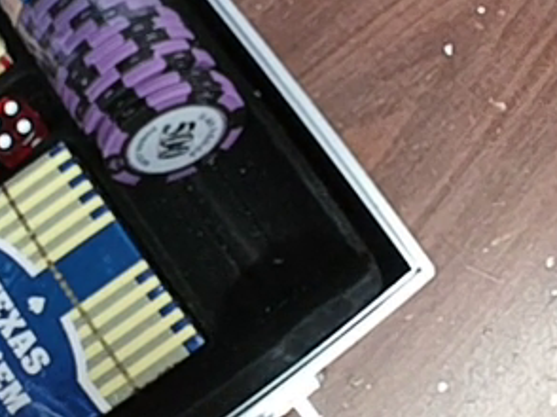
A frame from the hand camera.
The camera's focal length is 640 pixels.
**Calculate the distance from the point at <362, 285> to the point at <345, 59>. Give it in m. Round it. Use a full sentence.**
The segment joining the point at <362, 285> and the point at <345, 59> has a length of 0.08 m.

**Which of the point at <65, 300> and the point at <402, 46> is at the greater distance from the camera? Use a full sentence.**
Of the two, the point at <65, 300> and the point at <402, 46>, the farther is the point at <402, 46>.

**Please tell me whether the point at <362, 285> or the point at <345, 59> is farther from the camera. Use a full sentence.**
In terms of distance to the camera, between the point at <362, 285> and the point at <345, 59> the larger belongs to the point at <345, 59>.

